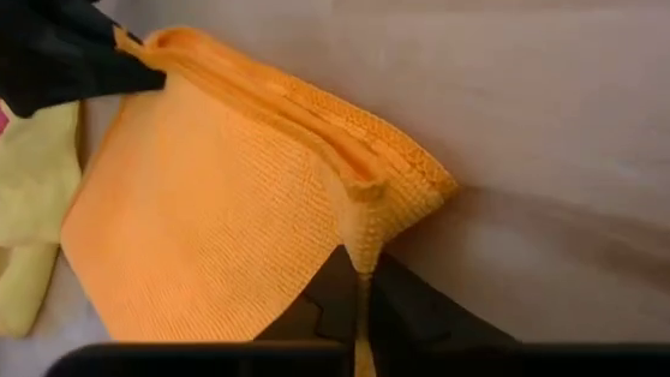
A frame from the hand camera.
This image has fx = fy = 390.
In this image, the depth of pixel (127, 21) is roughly 23 centimetres.
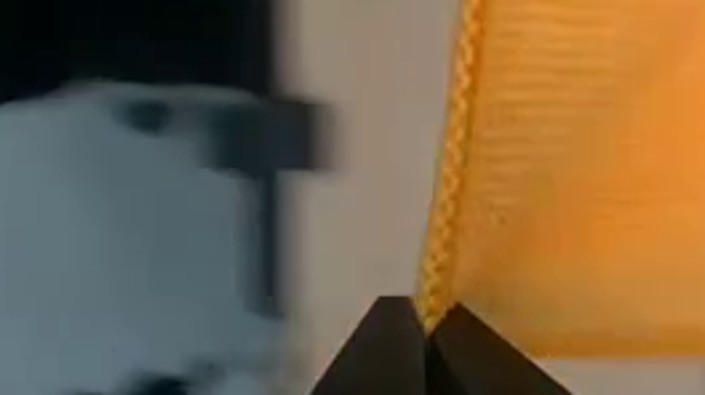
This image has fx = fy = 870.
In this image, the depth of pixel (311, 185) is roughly 31 centimetres.
